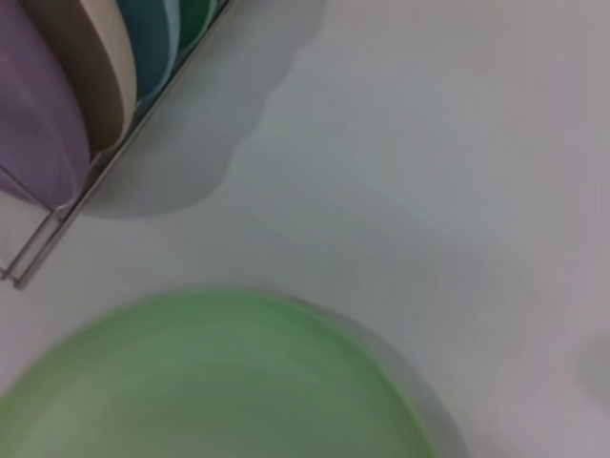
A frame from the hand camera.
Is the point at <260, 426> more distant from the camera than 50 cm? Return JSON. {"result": false}
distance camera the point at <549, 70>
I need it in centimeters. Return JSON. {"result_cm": 29.8}
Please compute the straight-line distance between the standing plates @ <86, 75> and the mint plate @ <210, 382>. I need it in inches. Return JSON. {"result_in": 5.2}
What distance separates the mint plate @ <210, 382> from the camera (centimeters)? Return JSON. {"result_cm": 24.2}
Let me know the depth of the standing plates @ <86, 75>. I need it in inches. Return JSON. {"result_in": 9.0}
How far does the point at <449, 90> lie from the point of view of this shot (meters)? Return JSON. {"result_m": 0.302}
